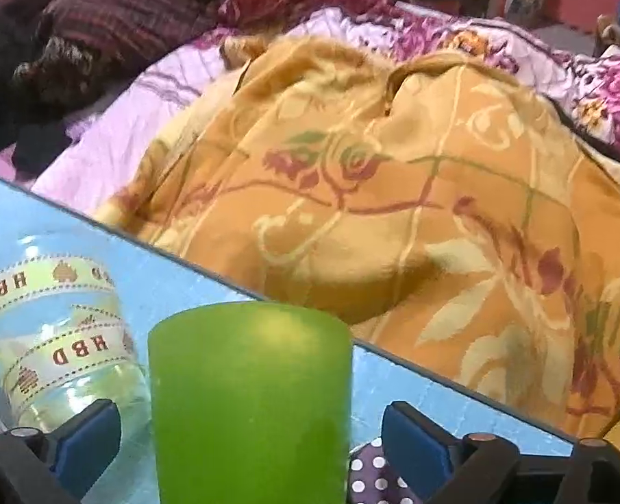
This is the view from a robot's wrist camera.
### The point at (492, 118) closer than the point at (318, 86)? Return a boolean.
true

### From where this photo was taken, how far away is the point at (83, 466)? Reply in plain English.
Close to 9.8 cm.

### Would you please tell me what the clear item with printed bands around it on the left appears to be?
It appears to be a clear, see-through container, such as a cup or jar, wrapped with decorative bands.

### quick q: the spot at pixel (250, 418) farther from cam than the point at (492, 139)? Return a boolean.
false

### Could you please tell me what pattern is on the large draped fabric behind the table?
Flowers, leaves and vines

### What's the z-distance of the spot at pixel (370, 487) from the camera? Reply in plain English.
It's about 15.7 cm away.

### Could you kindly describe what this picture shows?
A gripper's jaws are around a green cup on a light blue surface, with a clear banded container beside it and colorful draped fabrics in the background.

